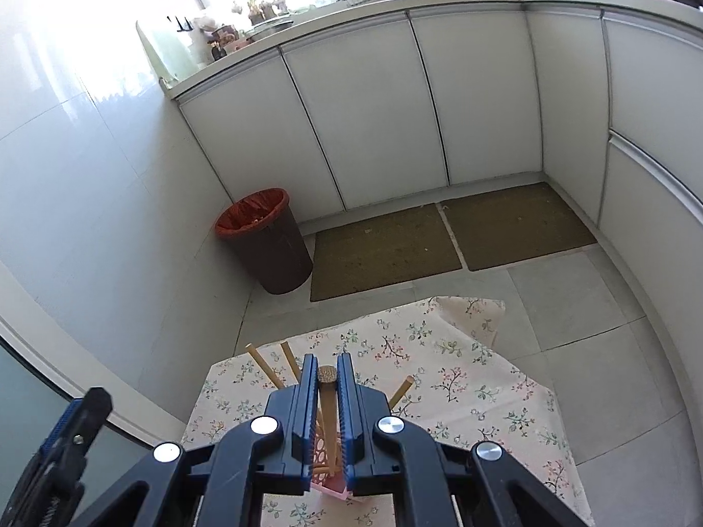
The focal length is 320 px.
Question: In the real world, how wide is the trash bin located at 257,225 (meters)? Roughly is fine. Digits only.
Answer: 0.22

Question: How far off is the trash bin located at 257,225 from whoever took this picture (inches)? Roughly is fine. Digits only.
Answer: 35

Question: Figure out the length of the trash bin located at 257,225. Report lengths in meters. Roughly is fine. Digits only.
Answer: 0.37

